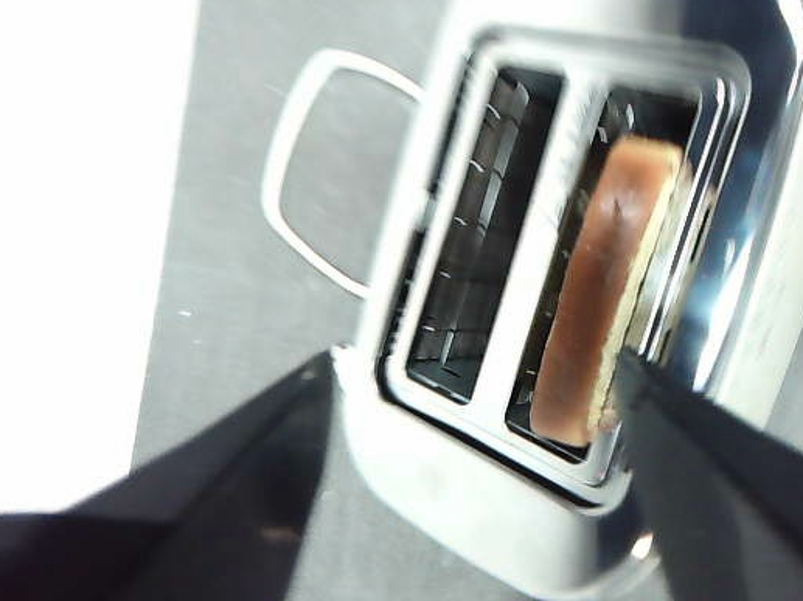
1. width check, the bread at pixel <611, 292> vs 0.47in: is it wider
yes
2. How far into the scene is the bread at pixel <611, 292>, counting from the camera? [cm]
23.3cm
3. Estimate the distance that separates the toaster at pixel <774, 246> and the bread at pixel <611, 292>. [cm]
7.1cm
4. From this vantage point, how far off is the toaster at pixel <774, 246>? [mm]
258mm
